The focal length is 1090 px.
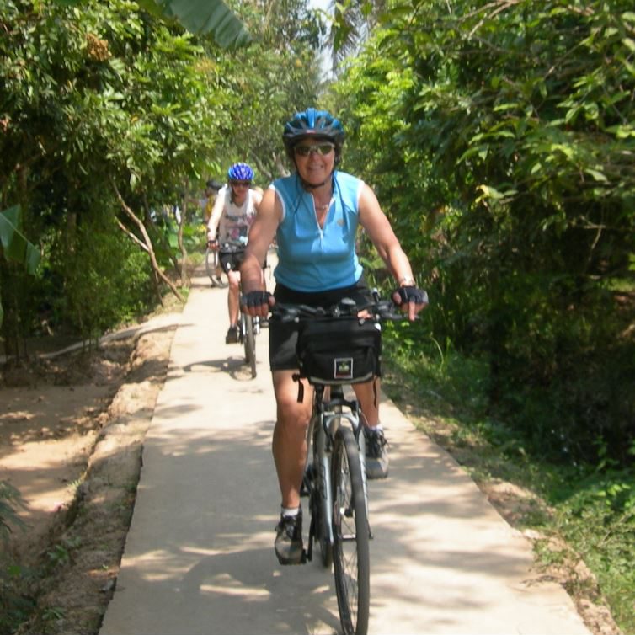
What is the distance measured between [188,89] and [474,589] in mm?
7068

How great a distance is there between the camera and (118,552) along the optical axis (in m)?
5.76

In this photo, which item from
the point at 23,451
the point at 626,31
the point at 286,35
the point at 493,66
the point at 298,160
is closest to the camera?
the point at 298,160

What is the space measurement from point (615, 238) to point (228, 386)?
3805mm

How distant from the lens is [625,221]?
9.34 metres

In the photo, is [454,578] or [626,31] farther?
[626,31]

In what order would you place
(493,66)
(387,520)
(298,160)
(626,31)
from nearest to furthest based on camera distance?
(298,160), (387,520), (626,31), (493,66)

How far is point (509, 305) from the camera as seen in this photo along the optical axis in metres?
11.4

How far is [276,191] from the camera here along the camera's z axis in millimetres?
4852

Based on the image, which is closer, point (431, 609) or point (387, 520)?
point (431, 609)

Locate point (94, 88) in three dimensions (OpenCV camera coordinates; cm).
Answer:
(-209, -216, 1026)

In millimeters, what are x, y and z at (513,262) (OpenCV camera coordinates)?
(1893, -533, 10555)

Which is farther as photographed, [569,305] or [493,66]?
[569,305]

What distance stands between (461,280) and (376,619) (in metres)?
8.00

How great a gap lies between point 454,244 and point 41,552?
6728 millimetres

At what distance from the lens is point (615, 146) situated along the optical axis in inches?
277

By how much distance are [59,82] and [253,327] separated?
9.36 feet

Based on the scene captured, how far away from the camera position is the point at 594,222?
964 cm

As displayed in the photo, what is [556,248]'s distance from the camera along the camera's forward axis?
10.3m

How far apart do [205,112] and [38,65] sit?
8.79 feet

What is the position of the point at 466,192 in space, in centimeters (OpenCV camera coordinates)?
(133, -111, 971)

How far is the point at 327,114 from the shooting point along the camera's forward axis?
4.79 meters

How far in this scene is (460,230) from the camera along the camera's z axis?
1120 cm
